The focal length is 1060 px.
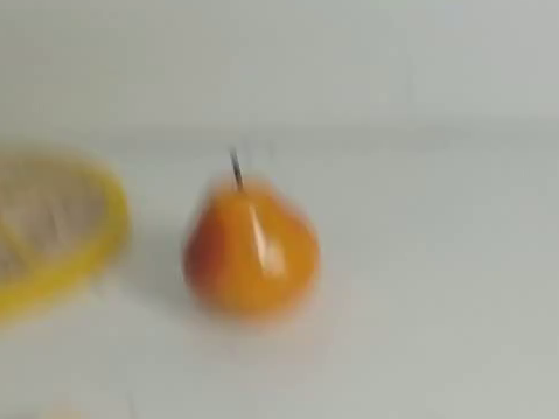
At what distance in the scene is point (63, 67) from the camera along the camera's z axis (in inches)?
32.24

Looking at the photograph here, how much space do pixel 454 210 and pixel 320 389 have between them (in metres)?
0.220

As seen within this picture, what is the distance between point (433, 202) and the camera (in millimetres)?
764

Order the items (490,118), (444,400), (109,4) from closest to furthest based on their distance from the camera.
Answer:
(444,400) → (109,4) → (490,118)

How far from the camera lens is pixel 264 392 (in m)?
0.585

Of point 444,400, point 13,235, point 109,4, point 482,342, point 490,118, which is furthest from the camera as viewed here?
point 490,118

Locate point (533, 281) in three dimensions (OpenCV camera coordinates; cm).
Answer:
(16.0, 4.6, 66.9)

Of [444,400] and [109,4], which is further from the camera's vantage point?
[109,4]

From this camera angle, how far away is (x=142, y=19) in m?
0.800

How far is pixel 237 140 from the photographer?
0.852 m

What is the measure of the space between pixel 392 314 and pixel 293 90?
0.256m

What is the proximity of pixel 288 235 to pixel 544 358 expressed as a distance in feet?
0.523

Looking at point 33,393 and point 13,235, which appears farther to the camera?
point 13,235

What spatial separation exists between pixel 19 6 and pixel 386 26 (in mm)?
279

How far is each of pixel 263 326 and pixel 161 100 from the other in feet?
0.870

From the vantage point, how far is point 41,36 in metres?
0.805

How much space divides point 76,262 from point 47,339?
5.6 cm

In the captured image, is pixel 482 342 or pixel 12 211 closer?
pixel 482 342

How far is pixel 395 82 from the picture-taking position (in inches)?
32.88

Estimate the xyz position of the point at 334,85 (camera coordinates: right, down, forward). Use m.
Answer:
(0.044, -0.098, 0.835)

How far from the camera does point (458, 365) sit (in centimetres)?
59.8

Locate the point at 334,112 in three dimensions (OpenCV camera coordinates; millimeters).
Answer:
(44, -78, 847)

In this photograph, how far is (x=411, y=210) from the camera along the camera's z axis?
0.755 metres
